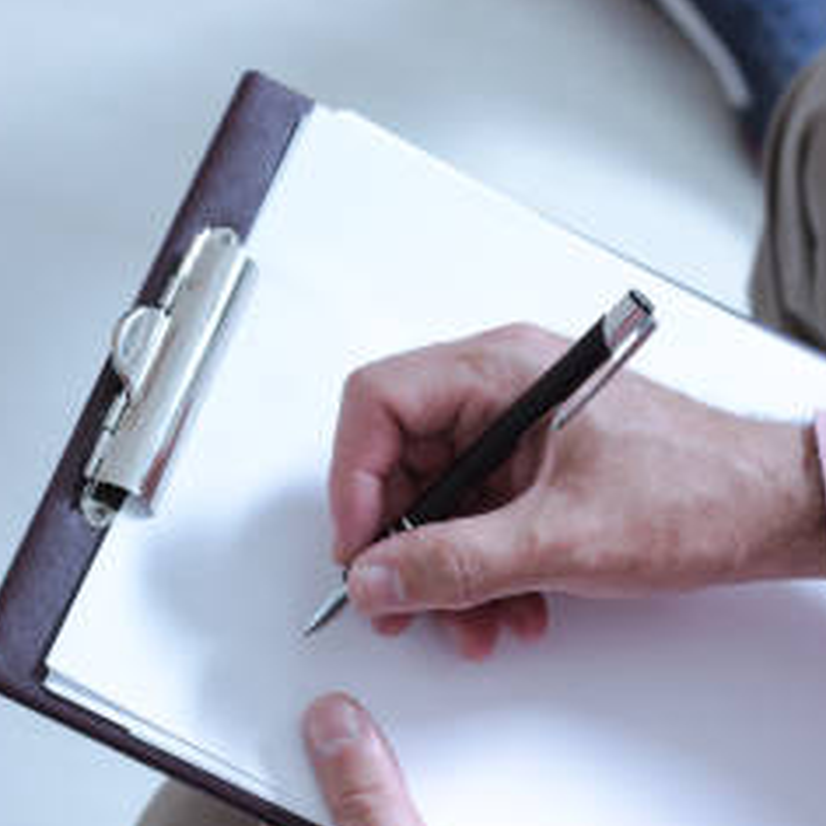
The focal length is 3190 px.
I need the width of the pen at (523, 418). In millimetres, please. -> 10 millimetres, roughly.
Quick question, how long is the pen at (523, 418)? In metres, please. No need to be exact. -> I make the pen at (523, 418) about 0.15 metres.
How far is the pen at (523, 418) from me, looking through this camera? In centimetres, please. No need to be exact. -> About 103 centimetres.
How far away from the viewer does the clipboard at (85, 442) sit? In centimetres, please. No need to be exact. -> Around 103 centimetres.
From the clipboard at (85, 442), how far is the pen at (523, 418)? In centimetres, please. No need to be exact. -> Best guess: 14 centimetres.
